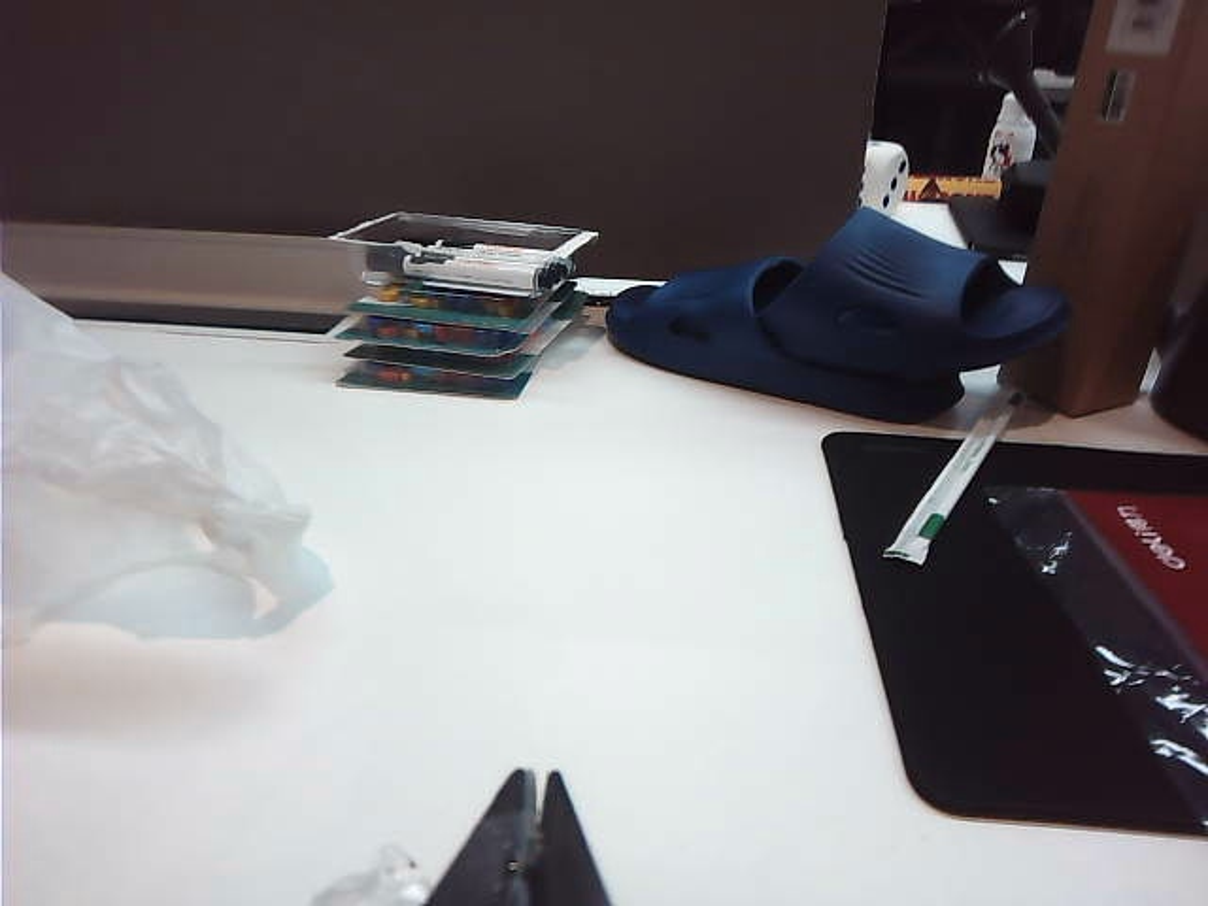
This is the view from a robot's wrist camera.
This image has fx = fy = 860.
If someone blew on the dark blue slipper from the side facing the middle of the photo, which way would it drift in the image, left or right?
Right
Would the wrapped straw get closer to the centre if the camera's view shifted right?
Yes
Turn the image a quarter turn anticlockwise: which of the dark blue slipper or the wrapped straw is then nearer the right-hand edge?
The wrapped straw
